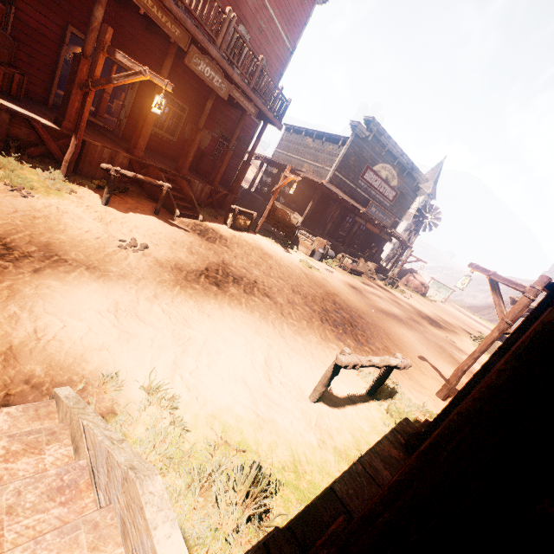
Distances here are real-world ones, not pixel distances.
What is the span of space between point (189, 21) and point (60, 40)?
3.93m

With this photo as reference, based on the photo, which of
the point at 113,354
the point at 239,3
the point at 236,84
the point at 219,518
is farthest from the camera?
the point at 239,3

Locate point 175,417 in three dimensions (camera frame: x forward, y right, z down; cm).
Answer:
(258, -95, 131)

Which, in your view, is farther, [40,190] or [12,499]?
[40,190]

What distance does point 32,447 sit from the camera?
162cm

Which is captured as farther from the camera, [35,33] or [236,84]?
[236,84]

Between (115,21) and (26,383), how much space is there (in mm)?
11256

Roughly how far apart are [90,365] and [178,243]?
176 inches

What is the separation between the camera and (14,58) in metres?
7.35

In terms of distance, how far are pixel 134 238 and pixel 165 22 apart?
5.62m

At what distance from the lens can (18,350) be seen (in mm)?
2426

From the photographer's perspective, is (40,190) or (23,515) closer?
(23,515)

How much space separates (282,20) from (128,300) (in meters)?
16.6

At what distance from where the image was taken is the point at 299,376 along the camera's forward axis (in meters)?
4.27

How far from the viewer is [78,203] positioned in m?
5.75

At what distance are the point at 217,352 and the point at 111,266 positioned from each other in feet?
7.34

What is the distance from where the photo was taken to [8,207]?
4.36m

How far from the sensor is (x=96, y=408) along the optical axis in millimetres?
2324

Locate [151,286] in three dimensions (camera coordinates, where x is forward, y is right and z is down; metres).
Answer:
(4.43, -2.01, 0.15)

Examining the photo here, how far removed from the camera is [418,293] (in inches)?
1173

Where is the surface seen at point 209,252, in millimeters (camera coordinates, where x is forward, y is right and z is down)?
(7367, -1784, -656)

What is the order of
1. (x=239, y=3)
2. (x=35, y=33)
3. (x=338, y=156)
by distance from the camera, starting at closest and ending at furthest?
1. (x=35, y=33)
2. (x=239, y=3)
3. (x=338, y=156)

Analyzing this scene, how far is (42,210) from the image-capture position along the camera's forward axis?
15.8ft
